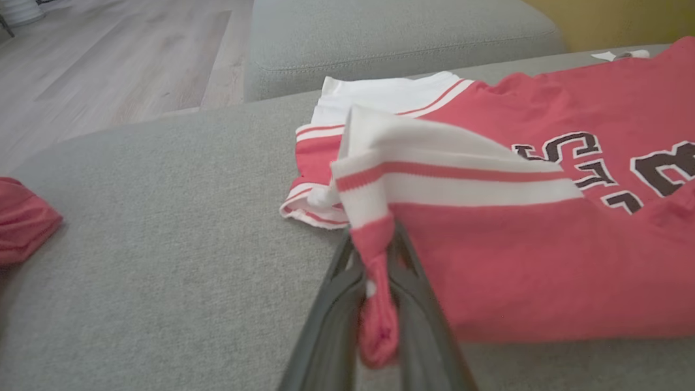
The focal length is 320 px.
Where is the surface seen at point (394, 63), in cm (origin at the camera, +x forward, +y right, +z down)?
(48.3, 7.2, -20.1)

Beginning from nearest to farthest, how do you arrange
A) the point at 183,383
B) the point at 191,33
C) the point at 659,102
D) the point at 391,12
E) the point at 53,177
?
the point at 183,383
the point at 659,102
the point at 53,177
the point at 391,12
the point at 191,33

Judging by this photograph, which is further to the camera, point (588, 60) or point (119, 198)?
point (588, 60)

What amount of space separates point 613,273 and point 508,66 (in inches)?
11.50

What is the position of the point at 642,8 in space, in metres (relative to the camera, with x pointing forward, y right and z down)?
(0.439, 0.453, -0.291)

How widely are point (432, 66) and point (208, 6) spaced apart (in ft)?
7.17

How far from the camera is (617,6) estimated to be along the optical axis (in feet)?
1.51

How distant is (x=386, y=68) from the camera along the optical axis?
19.05 inches

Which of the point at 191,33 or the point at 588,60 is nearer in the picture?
the point at 588,60

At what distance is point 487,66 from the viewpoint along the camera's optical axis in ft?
1.12

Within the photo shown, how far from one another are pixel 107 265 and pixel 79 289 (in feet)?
0.06

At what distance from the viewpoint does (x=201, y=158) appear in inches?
10.18

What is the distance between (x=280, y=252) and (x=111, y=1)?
11.119 feet

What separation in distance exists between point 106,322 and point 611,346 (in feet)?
0.78

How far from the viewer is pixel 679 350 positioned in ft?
0.38

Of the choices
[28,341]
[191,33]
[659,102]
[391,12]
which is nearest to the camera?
[28,341]

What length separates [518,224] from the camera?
11.4cm

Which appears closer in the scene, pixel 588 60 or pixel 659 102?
pixel 659 102

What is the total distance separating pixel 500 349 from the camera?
0.13 m

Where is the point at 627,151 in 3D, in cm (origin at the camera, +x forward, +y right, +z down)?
(19.2, 18.4, -3.0)

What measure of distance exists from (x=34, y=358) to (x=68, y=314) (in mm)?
23

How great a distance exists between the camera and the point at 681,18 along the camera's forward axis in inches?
17.17

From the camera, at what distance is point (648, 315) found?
0.11 m
